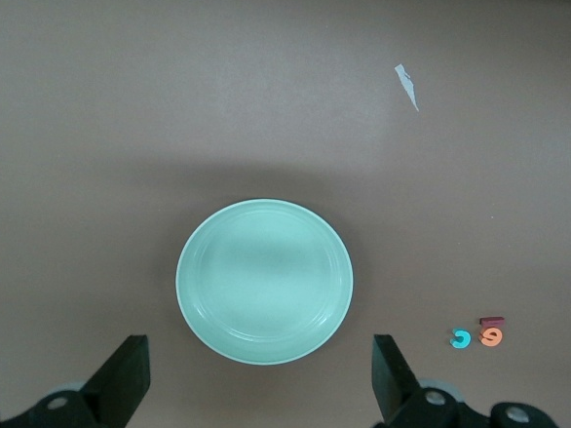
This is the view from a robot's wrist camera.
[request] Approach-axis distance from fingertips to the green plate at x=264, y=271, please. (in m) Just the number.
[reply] 0.276
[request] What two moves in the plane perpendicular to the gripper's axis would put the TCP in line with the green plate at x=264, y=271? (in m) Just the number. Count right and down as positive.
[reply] -0.015, 0.046
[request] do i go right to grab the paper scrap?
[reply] Yes.
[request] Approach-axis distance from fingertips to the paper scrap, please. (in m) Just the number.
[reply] 0.266
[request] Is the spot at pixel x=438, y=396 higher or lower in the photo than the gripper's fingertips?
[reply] Lower.
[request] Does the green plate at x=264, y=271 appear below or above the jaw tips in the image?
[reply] Above.
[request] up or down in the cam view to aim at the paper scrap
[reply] up
